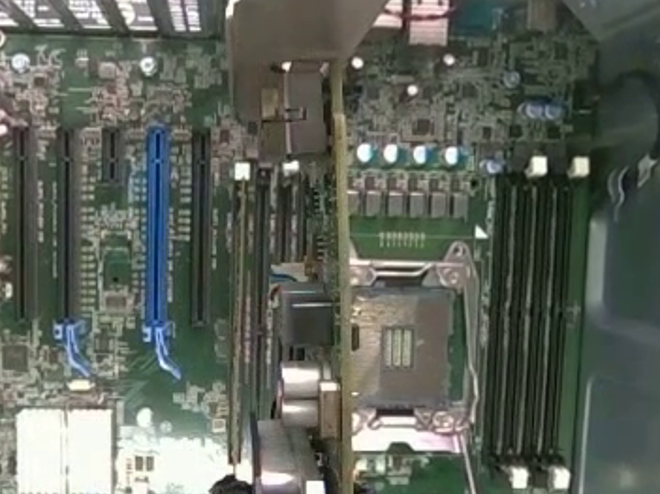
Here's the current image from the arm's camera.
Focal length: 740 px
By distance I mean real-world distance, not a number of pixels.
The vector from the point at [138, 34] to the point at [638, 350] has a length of 0.26 meters.
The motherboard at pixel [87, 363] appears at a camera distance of 0.34 meters.
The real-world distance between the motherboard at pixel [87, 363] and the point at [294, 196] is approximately 0.13 meters.
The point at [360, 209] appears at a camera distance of 0.35 meters.
